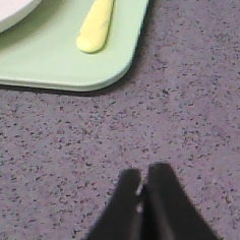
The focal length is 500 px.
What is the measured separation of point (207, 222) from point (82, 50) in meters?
0.17

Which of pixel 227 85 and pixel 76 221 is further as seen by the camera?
pixel 227 85

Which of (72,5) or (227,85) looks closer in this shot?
(227,85)

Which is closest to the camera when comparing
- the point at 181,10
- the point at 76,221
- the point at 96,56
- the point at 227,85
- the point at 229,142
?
the point at 76,221

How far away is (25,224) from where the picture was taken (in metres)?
0.30

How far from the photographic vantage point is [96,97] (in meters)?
0.36

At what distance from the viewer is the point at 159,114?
34.5 centimetres

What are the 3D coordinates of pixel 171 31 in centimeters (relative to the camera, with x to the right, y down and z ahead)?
(4.2, -7.2, 39.9)

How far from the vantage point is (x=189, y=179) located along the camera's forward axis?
310mm

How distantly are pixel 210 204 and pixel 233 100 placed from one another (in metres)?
0.08

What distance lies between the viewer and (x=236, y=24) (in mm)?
396

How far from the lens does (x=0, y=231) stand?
0.30m

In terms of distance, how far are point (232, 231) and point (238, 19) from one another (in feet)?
0.61

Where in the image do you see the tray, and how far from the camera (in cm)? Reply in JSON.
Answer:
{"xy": [24, 64], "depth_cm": 38.6}

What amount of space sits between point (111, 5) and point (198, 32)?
0.261 feet

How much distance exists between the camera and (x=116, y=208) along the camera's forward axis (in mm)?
94

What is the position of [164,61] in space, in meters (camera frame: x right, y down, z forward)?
(0.034, -0.044, 0.378)

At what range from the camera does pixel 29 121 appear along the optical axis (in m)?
0.35
